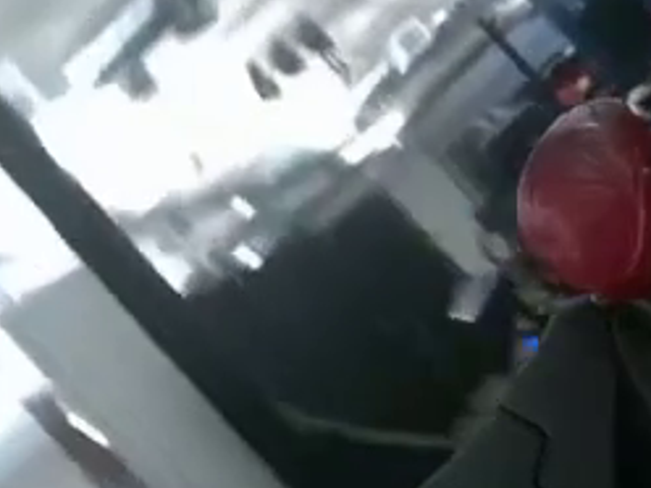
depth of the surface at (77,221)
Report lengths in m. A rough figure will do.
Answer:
Measured from the camera, the surface at (77,221) is 0.8 metres away.
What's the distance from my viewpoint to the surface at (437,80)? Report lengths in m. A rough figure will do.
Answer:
The surface at (437,80) lies at roughly 4.2 metres from the camera.
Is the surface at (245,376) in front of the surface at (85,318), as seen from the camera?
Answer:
Yes.
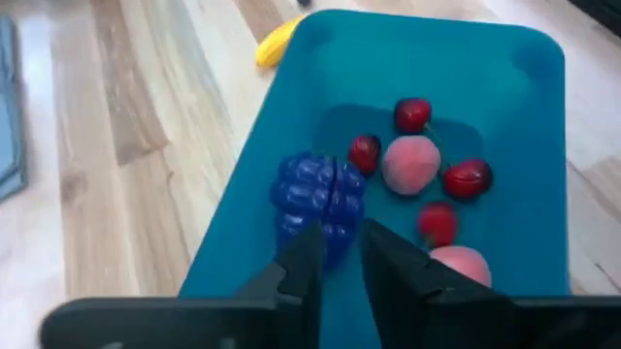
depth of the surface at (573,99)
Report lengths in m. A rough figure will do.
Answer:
Measured from the camera, the surface at (573,99) is 0.2 metres away.
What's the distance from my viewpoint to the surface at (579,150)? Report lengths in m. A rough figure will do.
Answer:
The surface at (579,150) lies at roughly 0.2 metres from the camera.
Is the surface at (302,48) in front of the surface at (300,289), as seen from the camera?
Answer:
No.
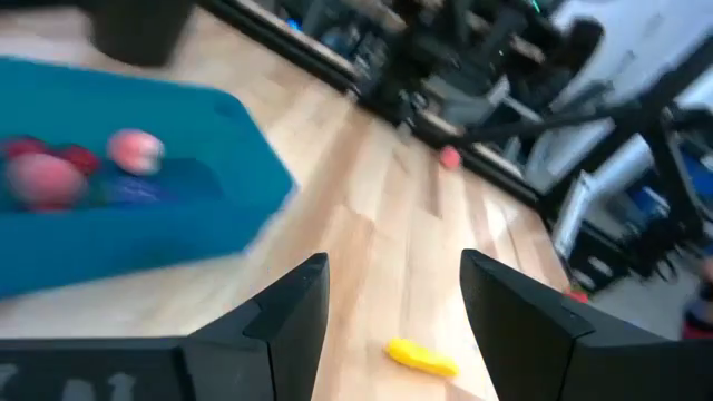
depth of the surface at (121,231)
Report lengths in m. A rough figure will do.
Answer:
Measured from the camera, the surface at (121,231) is 0.2 metres away.
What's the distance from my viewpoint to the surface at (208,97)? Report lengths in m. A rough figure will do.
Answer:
The surface at (208,97) lies at roughly 0.3 metres from the camera.
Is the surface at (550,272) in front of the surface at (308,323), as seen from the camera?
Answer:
No.
